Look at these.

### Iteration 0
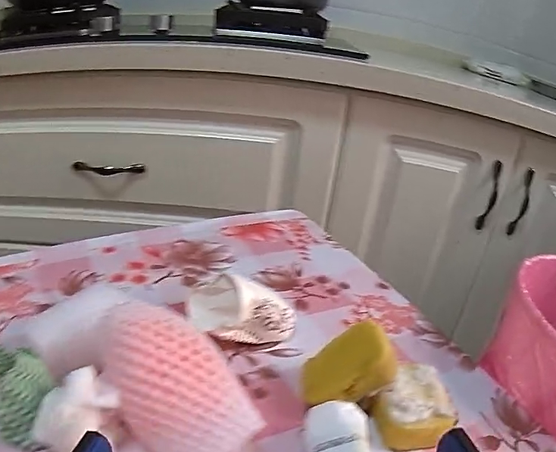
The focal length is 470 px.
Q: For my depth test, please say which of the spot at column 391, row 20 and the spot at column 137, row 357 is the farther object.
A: The spot at column 391, row 20 is more distant.

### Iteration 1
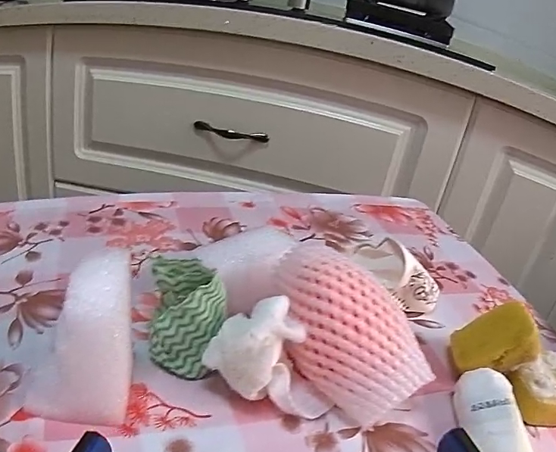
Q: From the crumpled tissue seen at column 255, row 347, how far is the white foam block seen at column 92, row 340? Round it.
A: Straight line: 0.09 metres.
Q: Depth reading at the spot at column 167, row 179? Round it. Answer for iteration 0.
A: Close to 0.75 metres.
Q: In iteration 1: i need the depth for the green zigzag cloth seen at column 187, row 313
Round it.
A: Looks like 0.26 metres.
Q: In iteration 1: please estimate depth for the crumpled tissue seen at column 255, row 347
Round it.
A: Close to 0.25 metres.
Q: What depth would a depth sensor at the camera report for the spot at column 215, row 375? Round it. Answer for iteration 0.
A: Looks like 0.26 metres.
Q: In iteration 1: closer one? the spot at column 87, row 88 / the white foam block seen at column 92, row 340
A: The white foam block seen at column 92, row 340 is closer.
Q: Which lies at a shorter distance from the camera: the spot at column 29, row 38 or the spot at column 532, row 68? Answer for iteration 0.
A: The spot at column 29, row 38, I think.
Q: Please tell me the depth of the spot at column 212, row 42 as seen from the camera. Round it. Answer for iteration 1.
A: Roughly 0.71 metres.
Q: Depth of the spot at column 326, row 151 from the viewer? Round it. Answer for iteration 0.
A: Close to 0.72 metres.
